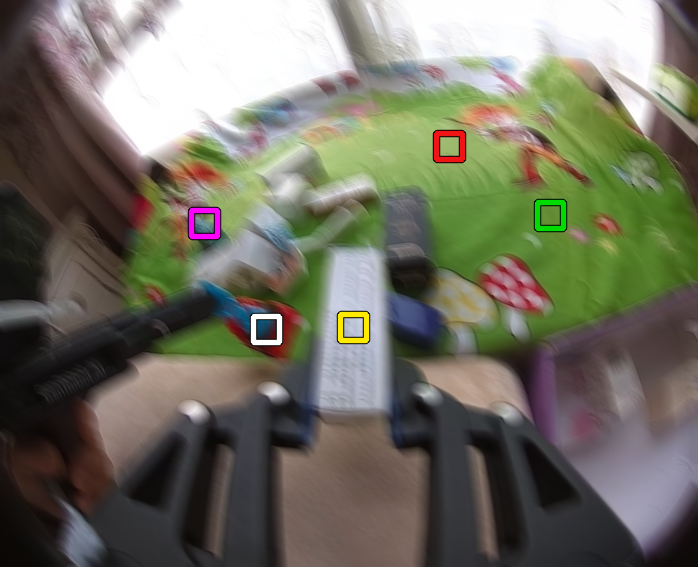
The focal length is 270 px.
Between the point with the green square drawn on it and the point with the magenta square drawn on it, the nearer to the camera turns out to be the point with the green square drawn on it.
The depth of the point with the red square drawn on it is 332 millimeters.
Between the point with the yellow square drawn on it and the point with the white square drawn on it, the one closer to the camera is the point with the yellow square drawn on it.
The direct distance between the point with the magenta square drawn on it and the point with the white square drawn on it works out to 280 millimeters.
